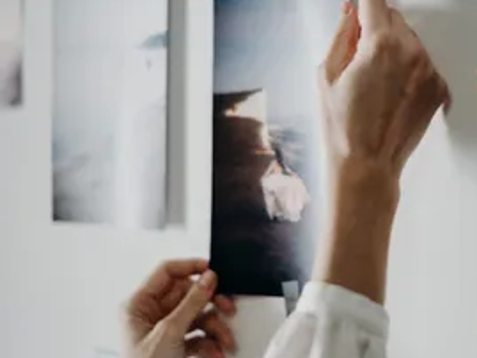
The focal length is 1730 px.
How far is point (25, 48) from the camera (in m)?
1.45
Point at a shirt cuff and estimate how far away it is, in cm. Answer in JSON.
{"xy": [346, 307], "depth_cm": 106.7}
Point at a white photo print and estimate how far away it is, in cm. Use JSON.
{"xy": [110, 91], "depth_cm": 137.5}
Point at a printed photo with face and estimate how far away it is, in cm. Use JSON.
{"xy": [268, 137], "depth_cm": 126.6}
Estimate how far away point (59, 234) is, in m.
1.42
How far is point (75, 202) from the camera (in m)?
1.40
